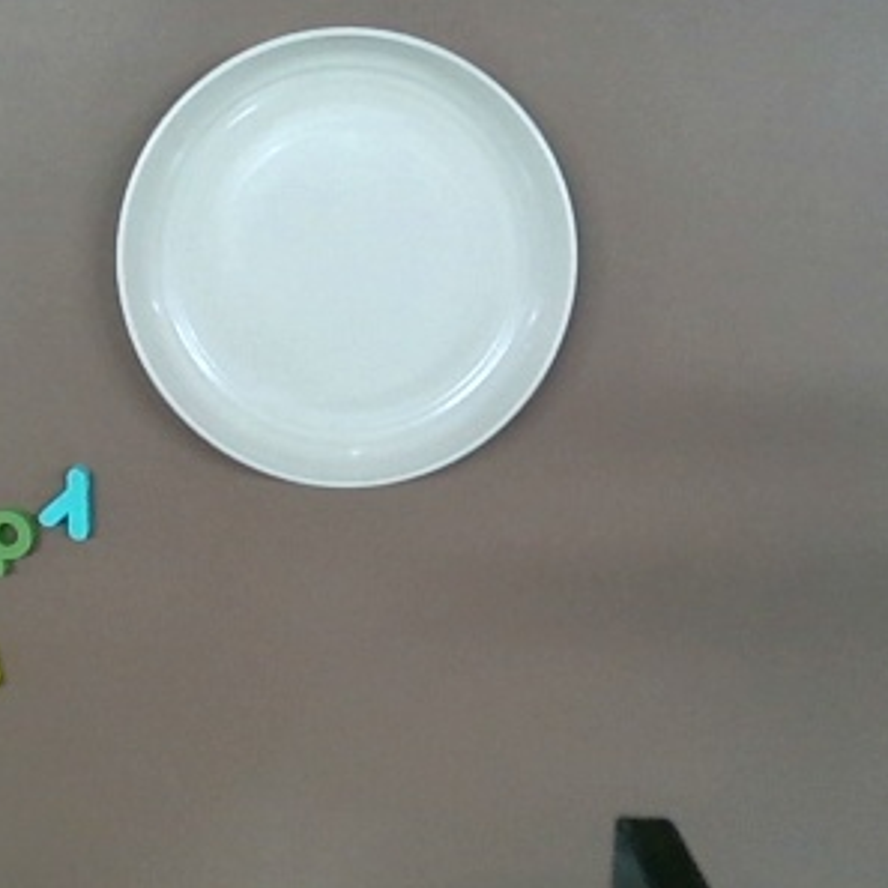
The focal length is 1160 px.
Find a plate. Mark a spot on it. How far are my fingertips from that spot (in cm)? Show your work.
Where the fingertips would meet: at (283, 841), depth ≈ 16.4 cm
Plate: at (348, 237), depth ≈ 51.7 cm
Forward = object depth - fingertip depth = 51.7 - 16.4 = 35.3 cm
Right of the fingertips ≈ 0.6 cm
Down from the fingertips ≈ -14.1 cm
Straight-line distance = √(forward² + right² + down²) = √(35.3² + 0.6² + (-14.1)²) = 38.0 cm
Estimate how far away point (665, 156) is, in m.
0.514
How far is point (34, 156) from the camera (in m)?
0.508
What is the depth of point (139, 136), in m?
0.507
